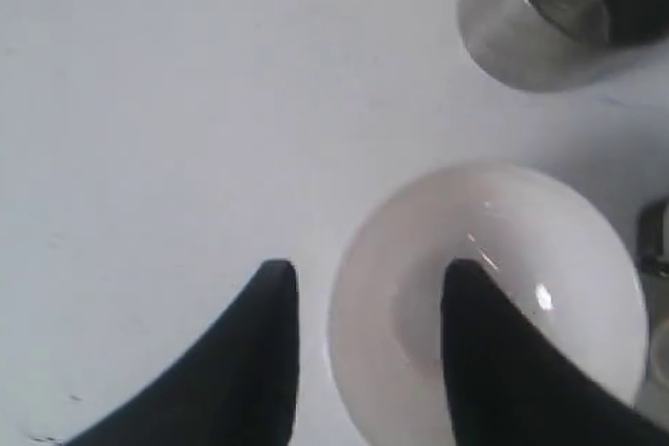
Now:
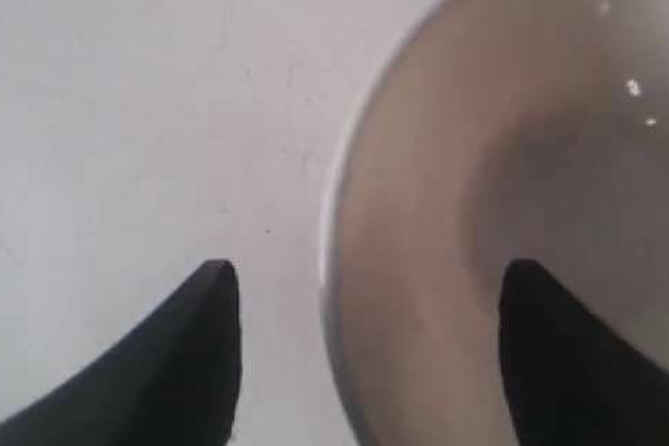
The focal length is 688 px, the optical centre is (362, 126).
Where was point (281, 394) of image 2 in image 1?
[299, 421]
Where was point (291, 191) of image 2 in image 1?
[306, 301]
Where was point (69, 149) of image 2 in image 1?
[183, 277]
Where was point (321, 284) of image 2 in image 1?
[323, 355]
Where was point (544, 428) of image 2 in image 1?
on the gripper
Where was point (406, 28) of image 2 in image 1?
[370, 207]
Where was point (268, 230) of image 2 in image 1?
hidden
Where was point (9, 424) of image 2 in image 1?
on the gripper
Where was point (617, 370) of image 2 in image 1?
on the gripper
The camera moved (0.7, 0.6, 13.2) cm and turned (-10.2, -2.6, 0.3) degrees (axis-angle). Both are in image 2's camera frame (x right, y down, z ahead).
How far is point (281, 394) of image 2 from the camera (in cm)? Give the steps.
Match in image 1: (299, 421)
Lens distortion: small
Corrected for the turn = (299, 421) rotated by (10.2, 2.6, -0.3) degrees = (334, 285)
Parallax in y = 285 − 394 = -109 px
Pixels from centre = 285 − 126 = 159 px
Depth = (focal length × move down − pixels from centre × move ahead) ÷ parallax = (688 × 0.6 − 159 × 13.2) ÷ (-109) = (412.8 − 2098.8) ÷ (-109) = -1686 ÷ (-109) = 15.5 cm
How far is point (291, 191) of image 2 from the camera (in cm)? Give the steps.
Match in image 1: (306, 301)
Lens distortion: small
Corrected for the turn = (306, 301) rotated by (10.2, 2.6, -0.3) degrees = (339, 175)
Parallax in x = 339 − 291 = 48 px
Pixels from centre = 339 − 362 = -23 px
Depth = (focal length × move right − pixels from centre × move ahead) ÷ parallax = (688 × 0.7 − (-23) × 13.2) ÷ 48 = (481.6 − (-303.6)) ÷ 48 = 785.2 ÷ 48 = 16.4 cm
